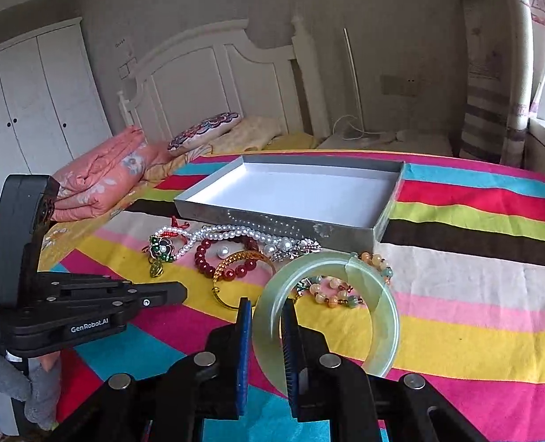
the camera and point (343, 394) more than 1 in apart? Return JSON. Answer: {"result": true}
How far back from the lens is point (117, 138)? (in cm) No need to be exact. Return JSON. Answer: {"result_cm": 122}
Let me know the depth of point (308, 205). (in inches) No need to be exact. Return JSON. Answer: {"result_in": 14}
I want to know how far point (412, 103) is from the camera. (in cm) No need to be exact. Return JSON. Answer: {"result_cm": 95}
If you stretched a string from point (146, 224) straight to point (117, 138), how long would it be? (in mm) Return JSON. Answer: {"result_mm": 1101}
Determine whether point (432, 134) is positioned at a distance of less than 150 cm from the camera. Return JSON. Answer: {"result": true}
